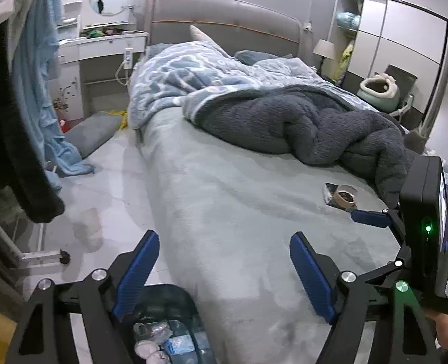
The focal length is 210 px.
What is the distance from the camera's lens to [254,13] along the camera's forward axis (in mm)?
1404

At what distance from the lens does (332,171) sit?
18.31 inches

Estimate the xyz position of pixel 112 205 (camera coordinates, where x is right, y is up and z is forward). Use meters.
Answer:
(-0.493, -0.106, 0.830)

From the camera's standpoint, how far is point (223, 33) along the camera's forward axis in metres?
1.40

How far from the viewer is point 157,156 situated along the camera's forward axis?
54.9 centimetres

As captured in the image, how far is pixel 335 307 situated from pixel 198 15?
71.34 inches

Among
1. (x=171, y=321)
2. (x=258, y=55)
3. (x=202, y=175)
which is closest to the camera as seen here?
(x=202, y=175)

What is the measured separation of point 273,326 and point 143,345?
0.45 meters

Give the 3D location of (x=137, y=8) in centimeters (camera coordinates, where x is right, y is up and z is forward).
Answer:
(-66.5, 133.4, 107.9)

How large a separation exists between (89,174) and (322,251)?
110.8cm

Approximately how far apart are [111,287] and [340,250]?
31.8cm

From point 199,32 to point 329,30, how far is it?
1.93 metres

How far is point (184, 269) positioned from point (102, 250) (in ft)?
1.70

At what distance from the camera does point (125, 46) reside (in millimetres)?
1080

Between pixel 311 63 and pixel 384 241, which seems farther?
pixel 311 63

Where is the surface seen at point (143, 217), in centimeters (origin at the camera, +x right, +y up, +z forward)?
(-33.5, -14.8, 81.9)

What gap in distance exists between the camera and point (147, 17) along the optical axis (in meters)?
1.11

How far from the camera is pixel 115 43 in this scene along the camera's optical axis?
102.8 centimetres

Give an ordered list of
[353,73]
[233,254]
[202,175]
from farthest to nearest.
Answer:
[353,73] → [202,175] → [233,254]

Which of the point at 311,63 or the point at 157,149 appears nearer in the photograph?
the point at 157,149

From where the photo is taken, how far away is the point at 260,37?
1.55m

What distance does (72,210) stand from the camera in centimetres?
75.8

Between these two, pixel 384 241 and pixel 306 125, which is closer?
pixel 384 241
